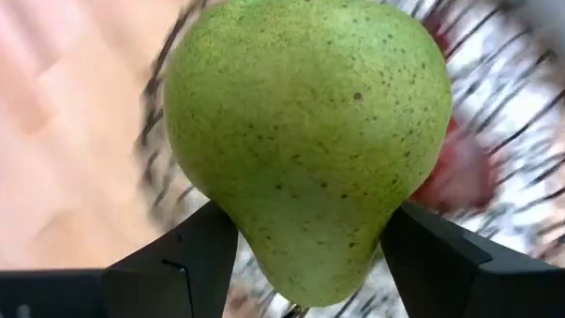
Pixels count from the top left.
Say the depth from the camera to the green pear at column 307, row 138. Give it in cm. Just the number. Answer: 6.8
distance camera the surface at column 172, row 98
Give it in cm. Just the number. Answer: 7.8
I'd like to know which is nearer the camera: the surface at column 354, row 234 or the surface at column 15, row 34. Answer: surface at column 354, row 234
